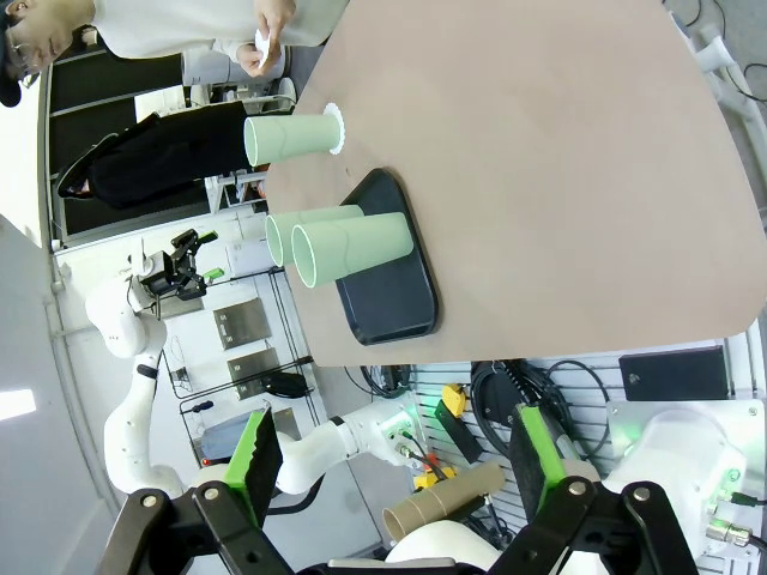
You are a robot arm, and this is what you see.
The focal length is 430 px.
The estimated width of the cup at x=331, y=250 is 2.8 inches.
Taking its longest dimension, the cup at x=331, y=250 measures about 6.6 inches.
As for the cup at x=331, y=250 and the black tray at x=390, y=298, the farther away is the black tray.
